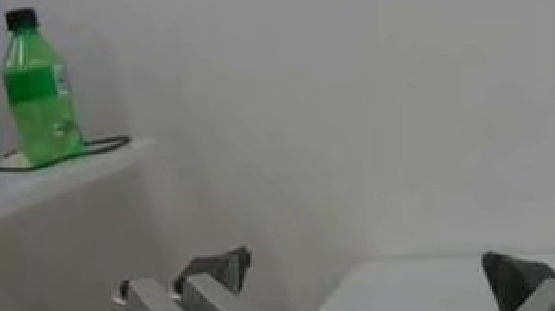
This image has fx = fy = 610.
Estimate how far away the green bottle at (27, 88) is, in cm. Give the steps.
Real span ≈ 6.5 cm
Endpoints: (6, 95), (66, 76)
Apparent span = √((66 - 6)² + (95 - 76)²) = 63 px
Depth = focal length × real span / apparent span = 610 × 6.5 / 63 = 62.9 cm
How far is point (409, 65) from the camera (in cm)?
70.8
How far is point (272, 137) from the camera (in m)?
0.79
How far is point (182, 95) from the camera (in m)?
0.83
